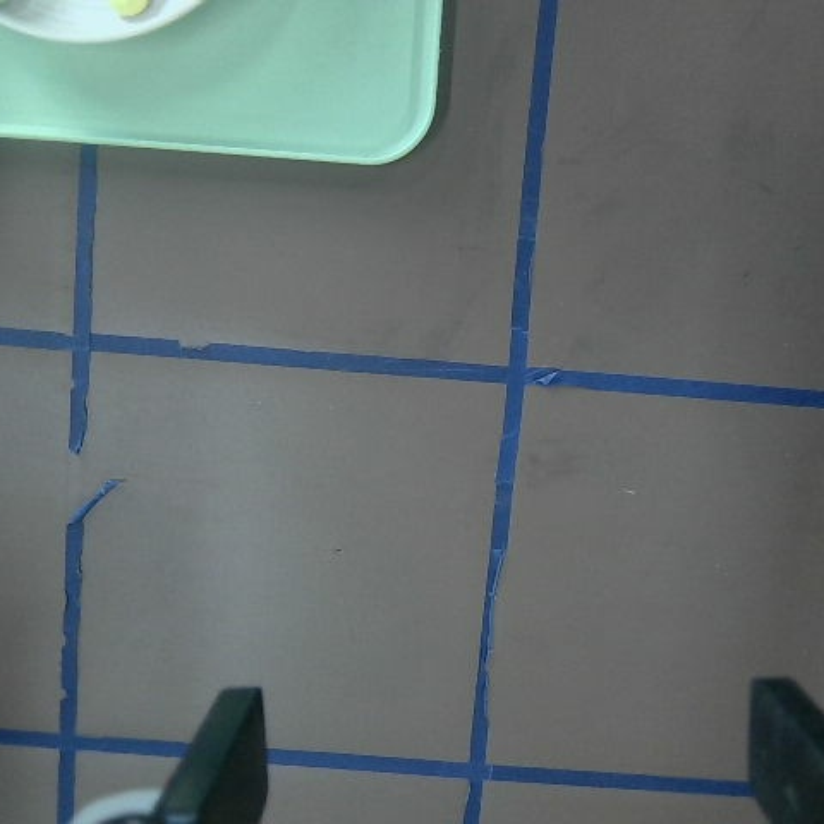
> Across and up/down, how far is the mint-green rectangular tray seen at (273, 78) from where the TCP is pointing in cm? Format: JSON Positive means right and up.
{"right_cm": -10.5, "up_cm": 20.8}
> How far must the jaws travel forward to reach the level of the mint-green rectangular tray in cm? Format: JSON
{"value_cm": 28.6}
